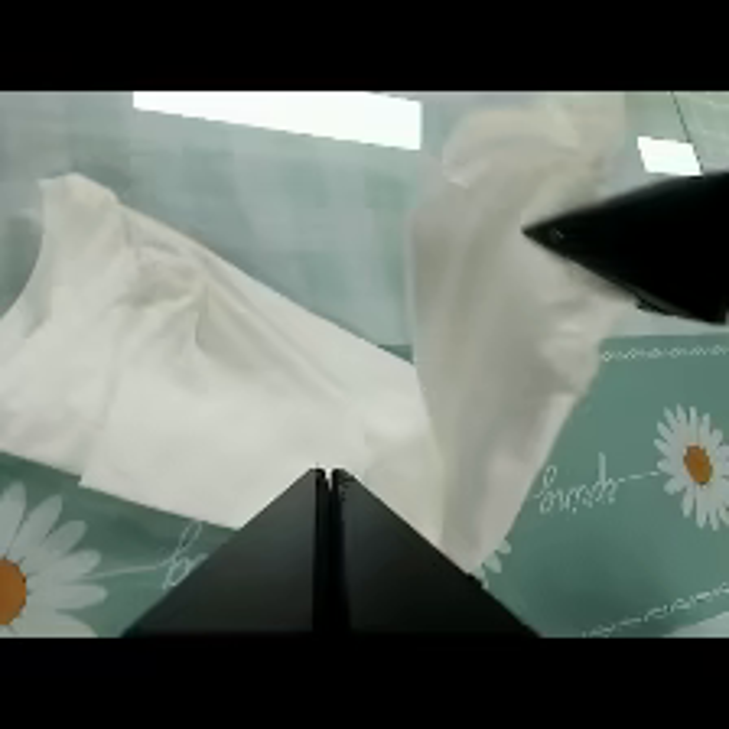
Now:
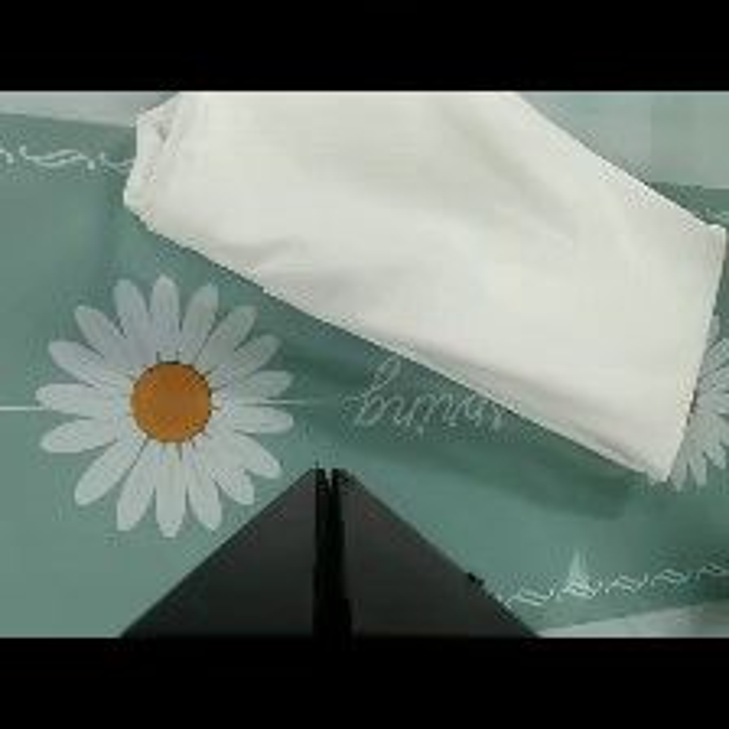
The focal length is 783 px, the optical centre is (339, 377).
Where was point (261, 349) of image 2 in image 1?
[70, 534]
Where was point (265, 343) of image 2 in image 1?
[72, 528]
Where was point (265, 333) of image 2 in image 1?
[72, 519]
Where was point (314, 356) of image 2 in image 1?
[120, 531]
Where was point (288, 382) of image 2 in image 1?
[97, 559]
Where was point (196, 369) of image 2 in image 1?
[9, 559]
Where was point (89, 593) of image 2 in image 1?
out of view
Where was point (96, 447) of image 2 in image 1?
out of view
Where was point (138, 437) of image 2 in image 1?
out of view
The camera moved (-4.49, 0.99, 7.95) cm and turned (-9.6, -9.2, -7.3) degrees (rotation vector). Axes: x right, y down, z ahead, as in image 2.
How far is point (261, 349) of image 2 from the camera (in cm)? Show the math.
In image 1: (70, 534)
Lens distortion: small
With the camera's turn undone = (70, 534) rotated by (9.6, 9.2, 7.3) degrees = (199, 372)
Parallax in x = 199 − 261 = -62 px
Pixels from centre = 199 − 339 = -140 px
Depth = (focal length × move right − pixels from centre × move ahead) ÷ parallax = (783 × (-4.49) − (-140) × 7.95) ÷ (-62) = (-3515.67 − (-1113)) ÷ (-62) = -2402.67 ÷ (-62) = 38.8 cm
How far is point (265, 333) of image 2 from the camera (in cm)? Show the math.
In image 1: (72, 519)
Lens distortion: small
With the camera's turn undone = (72, 519) rotated by (9.6, 9.2, 7.3) degrees = (202, 358)
Parallax in x = 202 − 265 = -63 px
Pixels from centre = 202 − 339 = -137 px
Depth = (focal length × move right − pixels from centre × move ahead) ÷ parallax = (783 × (-4.49) − (-137) × 7.95) ÷ (-63) = (-3515.67 − (-1089.15)) ÷ (-63) = -2426.52 ÷ (-63) = 38.5 cm
